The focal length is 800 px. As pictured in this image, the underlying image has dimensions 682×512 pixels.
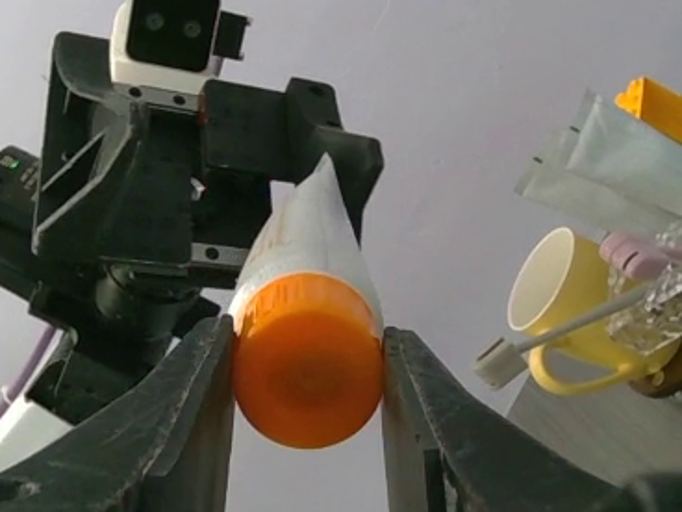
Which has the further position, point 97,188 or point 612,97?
point 612,97

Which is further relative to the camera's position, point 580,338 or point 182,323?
point 580,338

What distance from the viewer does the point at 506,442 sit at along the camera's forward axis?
88 mm

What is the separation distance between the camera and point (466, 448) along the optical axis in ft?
0.280

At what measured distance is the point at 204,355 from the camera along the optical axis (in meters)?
0.120

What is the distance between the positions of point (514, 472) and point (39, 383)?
16.82 inches

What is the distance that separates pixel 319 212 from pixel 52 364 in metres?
0.315

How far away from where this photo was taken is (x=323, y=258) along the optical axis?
0.157 meters

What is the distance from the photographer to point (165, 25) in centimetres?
37.1

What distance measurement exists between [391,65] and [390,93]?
29 mm

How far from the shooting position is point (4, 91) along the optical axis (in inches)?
32.33

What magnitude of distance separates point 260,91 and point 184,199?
80 mm

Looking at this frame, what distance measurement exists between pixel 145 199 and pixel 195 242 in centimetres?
3.2

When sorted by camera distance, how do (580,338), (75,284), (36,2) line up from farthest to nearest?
(36,2) → (580,338) → (75,284)

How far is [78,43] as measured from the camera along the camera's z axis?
0.331m

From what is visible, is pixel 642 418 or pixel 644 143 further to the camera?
pixel 642 418

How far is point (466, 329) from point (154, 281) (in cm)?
59.3

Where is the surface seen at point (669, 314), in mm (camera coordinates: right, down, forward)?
(190, 34, 467)

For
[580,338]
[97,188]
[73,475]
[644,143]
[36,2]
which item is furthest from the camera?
[36,2]

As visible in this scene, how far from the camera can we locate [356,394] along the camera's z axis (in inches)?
5.35

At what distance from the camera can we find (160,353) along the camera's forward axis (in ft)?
1.437

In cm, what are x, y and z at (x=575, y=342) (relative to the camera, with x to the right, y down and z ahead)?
(15.7, 5.8, 54.2)

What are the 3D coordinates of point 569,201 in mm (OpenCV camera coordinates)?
(143, -34, 504)
